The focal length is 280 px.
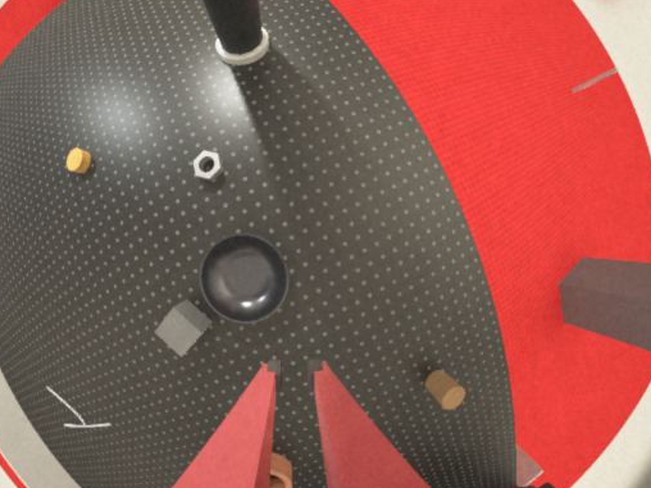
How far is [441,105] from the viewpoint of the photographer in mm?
1183

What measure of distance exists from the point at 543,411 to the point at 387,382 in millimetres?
2066

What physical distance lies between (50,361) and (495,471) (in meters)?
1.127

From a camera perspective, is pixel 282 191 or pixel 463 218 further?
pixel 463 218

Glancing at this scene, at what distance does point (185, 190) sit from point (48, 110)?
43.7 cm

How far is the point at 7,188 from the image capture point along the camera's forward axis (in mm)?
316

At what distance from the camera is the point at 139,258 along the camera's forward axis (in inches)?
14.53

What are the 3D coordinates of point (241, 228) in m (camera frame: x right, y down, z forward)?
(-0.121, -0.023, 0.388)

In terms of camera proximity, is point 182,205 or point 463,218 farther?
point 463,218

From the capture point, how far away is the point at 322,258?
402 millimetres

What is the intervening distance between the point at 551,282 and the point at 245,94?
5.985 feet

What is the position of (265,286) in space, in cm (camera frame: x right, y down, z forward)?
(-8.6, 6.1, 39.0)

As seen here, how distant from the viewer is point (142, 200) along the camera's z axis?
36.8cm

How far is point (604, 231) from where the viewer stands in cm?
137.8

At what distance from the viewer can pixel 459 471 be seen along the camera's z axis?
45.3 cm

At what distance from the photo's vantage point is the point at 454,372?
43.5 centimetres
